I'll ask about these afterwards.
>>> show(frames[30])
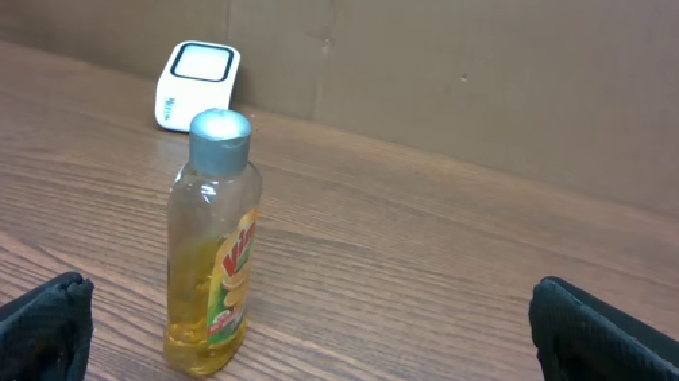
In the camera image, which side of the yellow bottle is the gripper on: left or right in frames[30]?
Right.
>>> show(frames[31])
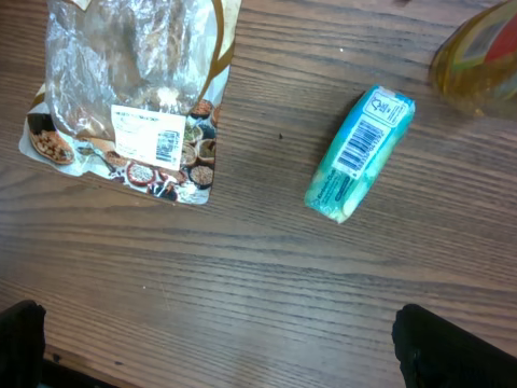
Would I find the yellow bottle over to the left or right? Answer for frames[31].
Right.
